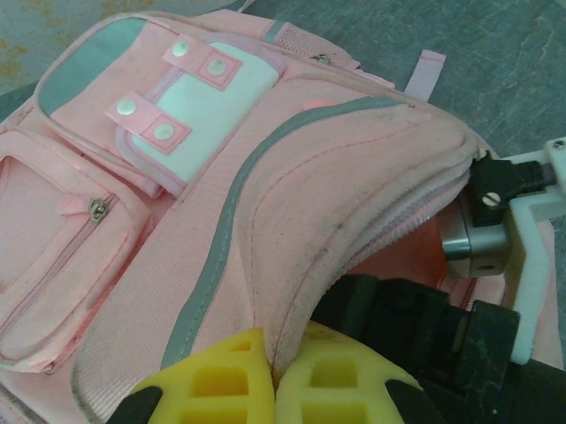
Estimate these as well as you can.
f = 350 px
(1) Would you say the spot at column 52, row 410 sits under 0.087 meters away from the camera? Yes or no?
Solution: No.
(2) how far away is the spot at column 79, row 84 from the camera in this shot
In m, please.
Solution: About 0.259 meters.
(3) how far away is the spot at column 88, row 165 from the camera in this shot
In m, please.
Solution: About 0.229 meters.
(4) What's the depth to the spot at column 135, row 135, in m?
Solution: About 0.230 meters.
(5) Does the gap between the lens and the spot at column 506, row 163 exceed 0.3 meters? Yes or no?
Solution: No.
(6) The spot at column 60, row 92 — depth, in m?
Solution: About 0.256 meters.
